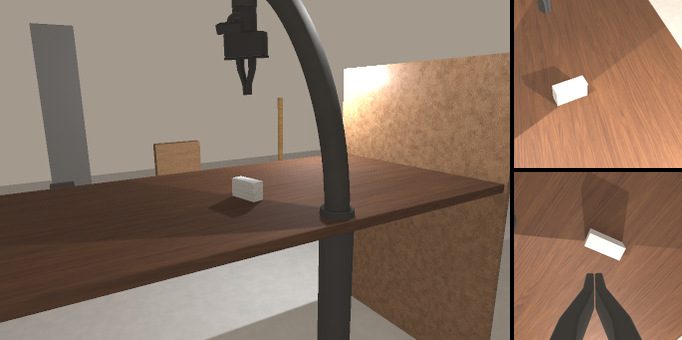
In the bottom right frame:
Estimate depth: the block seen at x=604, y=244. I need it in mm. 420 millimetres
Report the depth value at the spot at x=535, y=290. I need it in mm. 531 millimetres
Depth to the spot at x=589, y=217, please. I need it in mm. 451 millimetres
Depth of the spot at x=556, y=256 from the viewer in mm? 490 millimetres
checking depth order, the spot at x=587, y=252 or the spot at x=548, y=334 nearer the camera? the spot at x=587, y=252
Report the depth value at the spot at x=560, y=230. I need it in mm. 461 millimetres
